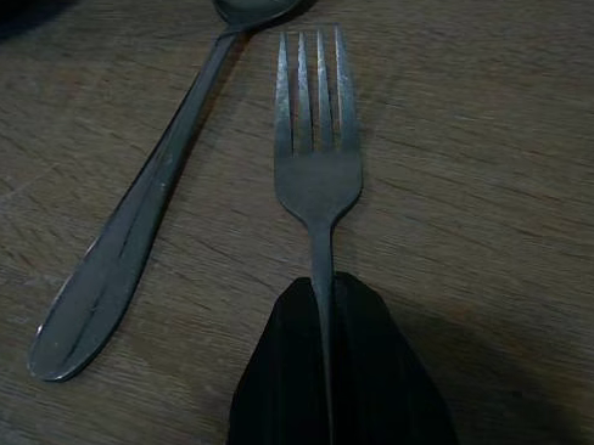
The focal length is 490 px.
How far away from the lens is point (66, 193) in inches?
5.47

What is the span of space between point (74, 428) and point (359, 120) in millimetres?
103

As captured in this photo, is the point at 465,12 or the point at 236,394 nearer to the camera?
the point at 236,394

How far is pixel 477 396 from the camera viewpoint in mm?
98

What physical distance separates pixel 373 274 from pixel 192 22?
117 mm

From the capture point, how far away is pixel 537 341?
10.2 cm

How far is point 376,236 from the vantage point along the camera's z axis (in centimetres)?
11.7

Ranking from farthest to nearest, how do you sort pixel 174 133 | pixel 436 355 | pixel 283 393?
pixel 174 133 > pixel 436 355 > pixel 283 393

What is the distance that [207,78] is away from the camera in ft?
0.500

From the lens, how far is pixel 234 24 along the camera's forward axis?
16.2cm

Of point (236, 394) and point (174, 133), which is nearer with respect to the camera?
point (236, 394)

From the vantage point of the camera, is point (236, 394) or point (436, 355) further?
point (436, 355)

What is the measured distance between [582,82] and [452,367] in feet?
0.280

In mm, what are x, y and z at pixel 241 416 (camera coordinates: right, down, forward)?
(-8, 28, 70)

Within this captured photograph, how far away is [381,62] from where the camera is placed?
0.145m

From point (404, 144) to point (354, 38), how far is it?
0.044 meters

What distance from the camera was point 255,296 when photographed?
4.48 inches

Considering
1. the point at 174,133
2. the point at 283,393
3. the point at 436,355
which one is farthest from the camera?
the point at 174,133

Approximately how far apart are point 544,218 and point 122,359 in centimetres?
10.2

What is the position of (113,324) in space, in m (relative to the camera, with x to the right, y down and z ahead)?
(-0.043, 0.024, 0.112)

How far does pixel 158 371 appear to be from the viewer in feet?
0.352

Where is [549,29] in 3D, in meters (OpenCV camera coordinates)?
(0.072, -0.055, 0.144)

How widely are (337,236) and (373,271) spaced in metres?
0.012
